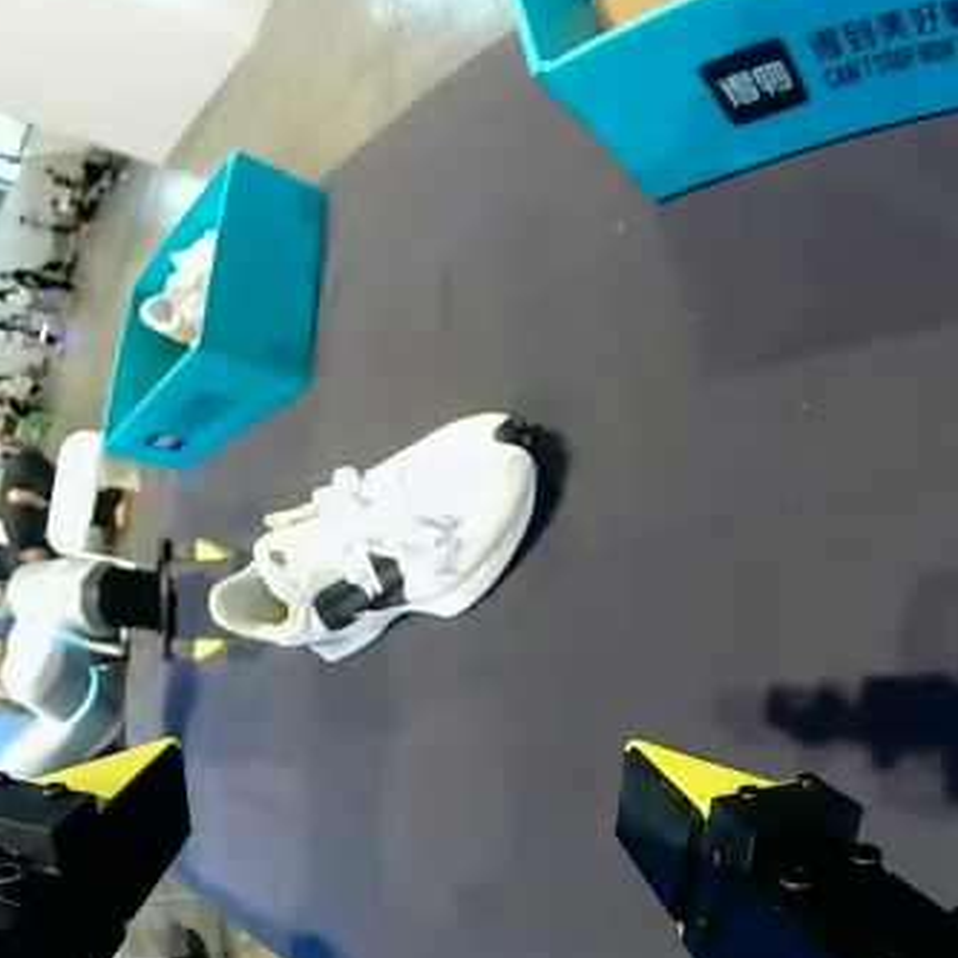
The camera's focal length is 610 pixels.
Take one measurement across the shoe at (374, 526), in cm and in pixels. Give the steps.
Actual size: about 11.0 cm
Opposite edges: (350, 469), (410, 612)
Size in pixels = sqrt((410 - 350)^2 + (612 - 469)^2) = 155 px
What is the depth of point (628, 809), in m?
0.109
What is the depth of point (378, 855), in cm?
46.5
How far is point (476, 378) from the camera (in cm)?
46.0
